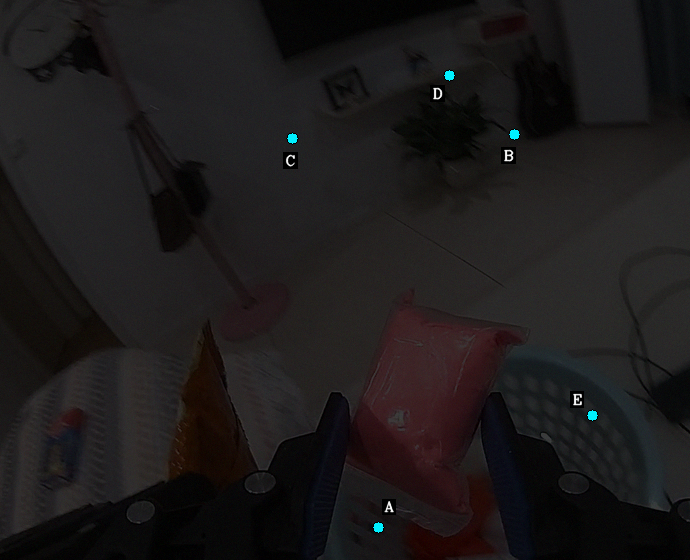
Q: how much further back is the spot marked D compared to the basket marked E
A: 159.6 cm
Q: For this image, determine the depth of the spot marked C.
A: 177.9 cm
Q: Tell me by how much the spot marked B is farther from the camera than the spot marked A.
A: 183.0 cm
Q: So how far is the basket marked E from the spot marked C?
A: 173.5 cm
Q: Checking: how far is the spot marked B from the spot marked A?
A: 234.0 cm
